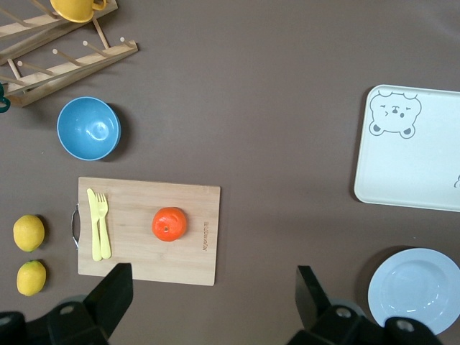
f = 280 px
Is the wooden cutting board more than 20 cm in width? Write 1 for yes and 0 for no.
1
Is the orange near (169, 221) more than 4 cm in width? Write 1 for yes and 0 for no.
1
How far is the orange near (169, 221) from me, looking through this camera? (in centimeters) Roughly is fine.
59 cm
Work out how far the cream bear-print tray is from the camera's viewpoint. (in centimeters) Roughly is fine.
63 cm
